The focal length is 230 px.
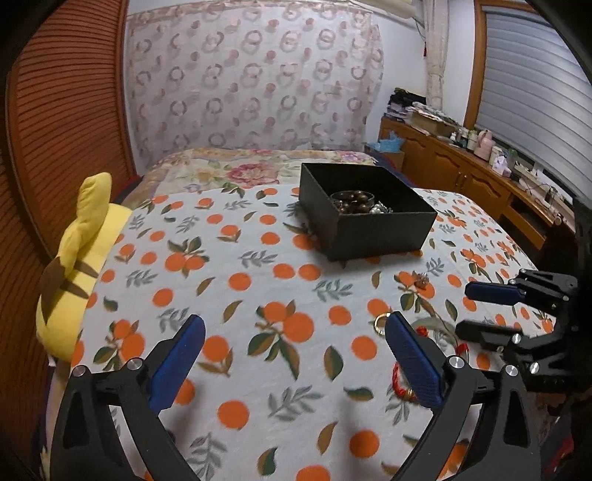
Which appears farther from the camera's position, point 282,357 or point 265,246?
point 265,246

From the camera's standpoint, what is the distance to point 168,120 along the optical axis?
151.8 cm

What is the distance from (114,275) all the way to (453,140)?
207.7 cm

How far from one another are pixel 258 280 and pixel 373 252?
12.3 cm

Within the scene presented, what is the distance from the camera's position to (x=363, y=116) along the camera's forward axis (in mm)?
1858

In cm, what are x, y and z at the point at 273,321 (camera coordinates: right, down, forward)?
(-1.7, 5.5, 17.4)

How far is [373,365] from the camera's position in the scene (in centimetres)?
14.9

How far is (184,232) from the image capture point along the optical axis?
248mm

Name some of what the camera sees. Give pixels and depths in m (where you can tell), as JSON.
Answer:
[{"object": "black open box", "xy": [365, 213]}, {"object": "yellow plush toy", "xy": [80, 266]}, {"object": "wooden cabinet", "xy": [467, 177], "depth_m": 1.151}, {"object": "floral quilt", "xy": [241, 170], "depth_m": 1.087}]

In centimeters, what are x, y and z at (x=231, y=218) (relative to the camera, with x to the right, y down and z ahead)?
(-8.0, -4.2, 27.5)

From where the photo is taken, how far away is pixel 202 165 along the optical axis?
1.072m

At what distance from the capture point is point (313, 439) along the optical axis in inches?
4.24

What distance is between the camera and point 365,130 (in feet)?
6.522

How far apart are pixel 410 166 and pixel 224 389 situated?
2064mm

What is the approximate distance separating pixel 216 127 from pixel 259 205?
1862 millimetres

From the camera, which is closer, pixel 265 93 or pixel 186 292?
pixel 186 292

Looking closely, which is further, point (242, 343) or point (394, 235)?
point (394, 235)

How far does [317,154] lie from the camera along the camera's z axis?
1319 millimetres
